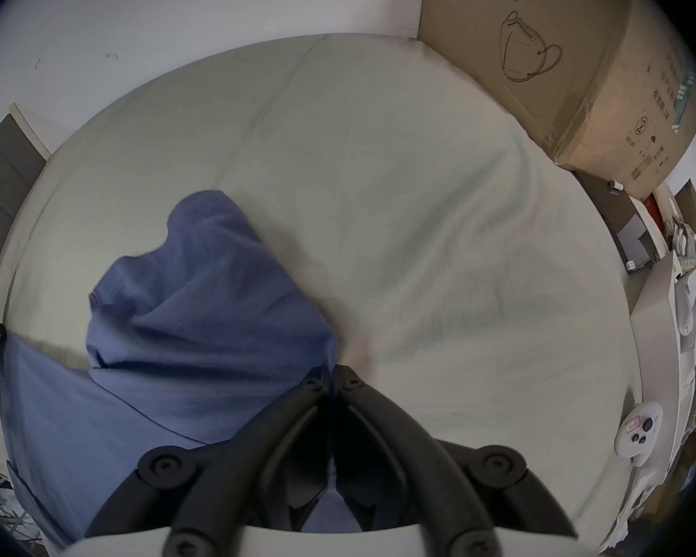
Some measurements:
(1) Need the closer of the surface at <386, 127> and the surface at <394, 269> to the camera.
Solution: surface at <394, 269>
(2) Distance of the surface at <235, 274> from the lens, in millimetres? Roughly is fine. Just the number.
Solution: 128
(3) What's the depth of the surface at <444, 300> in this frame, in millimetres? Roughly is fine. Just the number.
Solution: 135
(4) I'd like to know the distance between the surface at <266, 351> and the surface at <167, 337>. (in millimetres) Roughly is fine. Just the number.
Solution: 68
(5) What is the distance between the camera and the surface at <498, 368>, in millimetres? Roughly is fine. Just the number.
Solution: 120
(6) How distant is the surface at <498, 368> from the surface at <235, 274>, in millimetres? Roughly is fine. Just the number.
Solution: 168
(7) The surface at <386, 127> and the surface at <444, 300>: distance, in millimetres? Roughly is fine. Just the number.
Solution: 171
